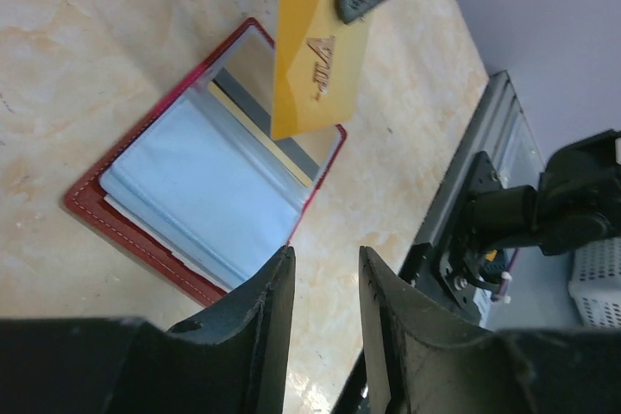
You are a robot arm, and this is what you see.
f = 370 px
The remaining forward travel before the fingers are even with the yellow-gold card at pixel [321, 43] is three inches.
